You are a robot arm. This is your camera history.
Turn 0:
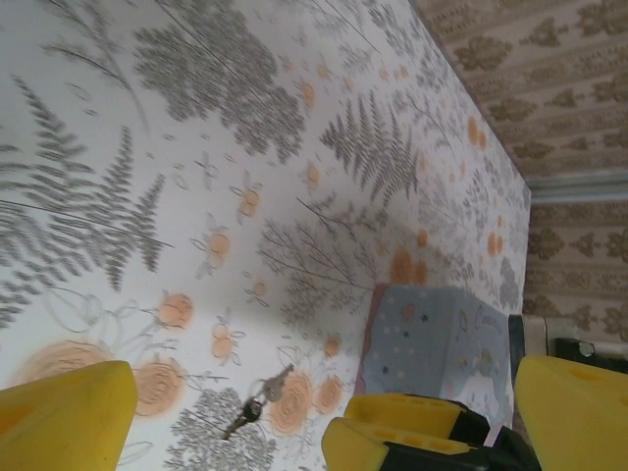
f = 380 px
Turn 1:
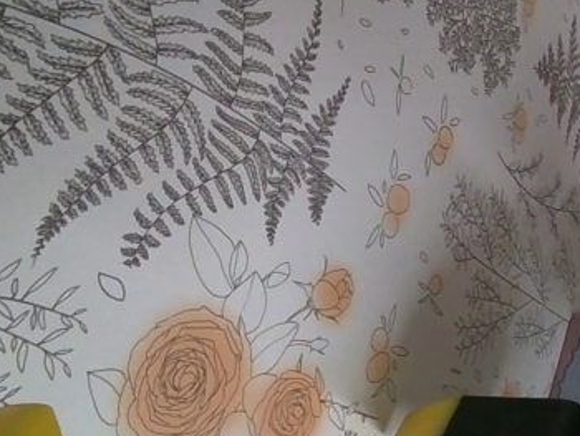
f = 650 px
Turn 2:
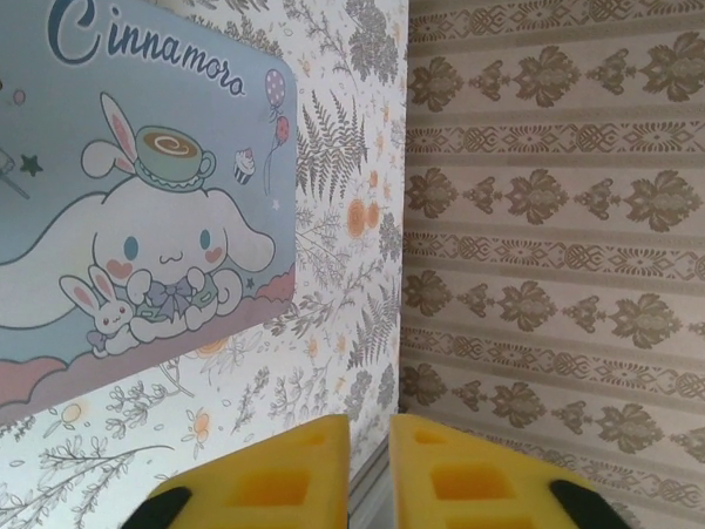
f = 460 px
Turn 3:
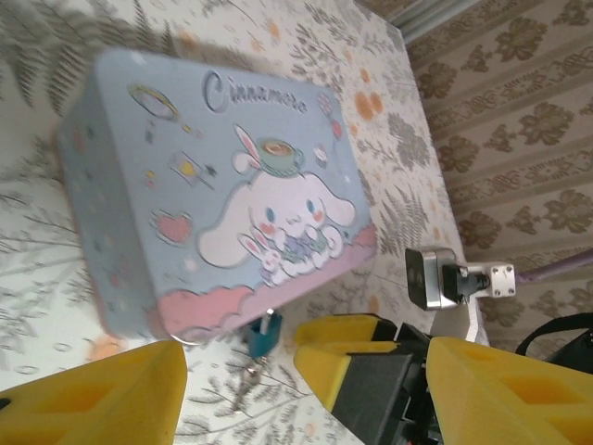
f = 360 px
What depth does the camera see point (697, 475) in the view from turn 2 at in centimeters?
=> Maybe 53 cm.
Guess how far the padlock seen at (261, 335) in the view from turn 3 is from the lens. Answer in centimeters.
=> Estimated at 23 cm.
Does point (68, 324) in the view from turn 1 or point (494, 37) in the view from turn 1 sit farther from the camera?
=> Looks like point (494, 37) in the view from turn 1.
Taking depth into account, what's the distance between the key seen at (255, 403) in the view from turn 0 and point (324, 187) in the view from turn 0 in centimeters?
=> Just about 16 cm.
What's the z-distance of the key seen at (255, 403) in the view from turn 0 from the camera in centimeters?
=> It's roughly 24 cm from the lens.
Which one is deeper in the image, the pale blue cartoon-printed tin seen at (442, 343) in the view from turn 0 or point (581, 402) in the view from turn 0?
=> the pale blue cartoon-printed tin seen at (442, 343) in the view from turn 0
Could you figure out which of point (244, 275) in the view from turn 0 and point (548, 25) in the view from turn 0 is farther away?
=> Point (548, 25) in the view from turn 0, it's more distant.
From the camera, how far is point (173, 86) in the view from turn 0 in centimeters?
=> It's roughly 20 cm from the lens.
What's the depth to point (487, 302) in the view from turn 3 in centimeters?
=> Somewhere near 64 cm.
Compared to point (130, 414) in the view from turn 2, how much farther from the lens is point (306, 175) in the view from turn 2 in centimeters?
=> Just about 13 cm.
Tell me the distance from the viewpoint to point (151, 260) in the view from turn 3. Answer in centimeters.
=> It's 14 cm away.
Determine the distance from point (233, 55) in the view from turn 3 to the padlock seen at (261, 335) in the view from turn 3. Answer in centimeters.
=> Somewhere around 23 cm.
